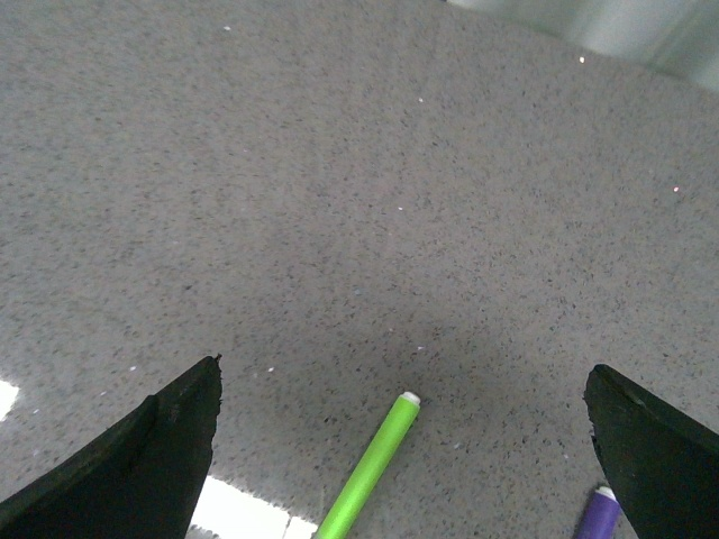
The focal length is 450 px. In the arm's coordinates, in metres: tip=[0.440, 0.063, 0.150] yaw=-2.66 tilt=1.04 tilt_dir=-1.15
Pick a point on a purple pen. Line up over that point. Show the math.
Purple pen: at (602, 510)
Spot straight below the gripper: (331, 471)
Gap right in the image ~ 0.171 m
Gap up in the image ~ -0.019 m
Image right, in the arm's axes = (cos(yaw), sin(yaw)) = (cos(-2.66), sin(-2.66)) = (-0.886, -0.463)
Image up, in the arm's axes = (-sin(yaw), cos(yaw)) = (0.463, -0.886)
Move = gap right * image right + gap up * image up = 0.171 * (-0.886, -0.463) + (-0.019) * (0.463, -0.886) = (-0.160, -0.062) m
New position = tip + move = (0.440, 0.063) + (-0.160, -0.062) = (0.280, 0.001) m
Length of the move = sqrt((-0.160)**2 + (-0.062)**2) = 0.172 m
Lined up before moving (within 0.02 m)? 0.172 >= 0.02, so no
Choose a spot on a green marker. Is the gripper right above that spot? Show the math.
Green marker: at (375, 459)
Spot straight below the gripper: (331, 471)
Gap right in the image ~ 0.026 m
Gap up in the image ~ 0.007 m
Image right, in the arm's axes = (cos(yaw), sin(yaw)) = (cos(-2.66), sin(-2.66)) = (-0.886, -0.463)
Image up, in the arm's axes = (-sin(yaw), cos(yaw)) = (0.463, -0.886)
Move = gap right * image right + gap up * image up = 0.026 * (-0.886, -0.463) + 0.007 * (0.463, -0.886) = (-0.020, -0.018) m
New position = tip + move = (0.440, 0.063) + (-0.020, -0.018) = (0.420, 0.045) m
Length of the move = sqrt((-0.020)**2 + (-0.018)**2) = 0.027 m
Lined up (within 0.02 m)? 0.027 >= 0.02, so no
